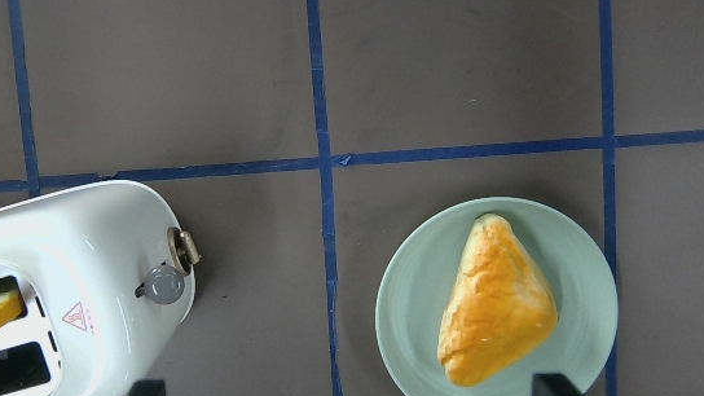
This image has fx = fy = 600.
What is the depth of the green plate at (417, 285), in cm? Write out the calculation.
Actual size ~ 20.1 cm
Edges: (392, 376), (598, 248)
Size in the image = sqrt((598 - 392)**2 + (376 - 248)**2) = 243 px
Distance = focal length * actual size / size in the image = 600 * 20.1 / 243 = 49.6 cm
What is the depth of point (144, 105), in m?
0.50
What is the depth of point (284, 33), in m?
0.49
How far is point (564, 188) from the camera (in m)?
0.51
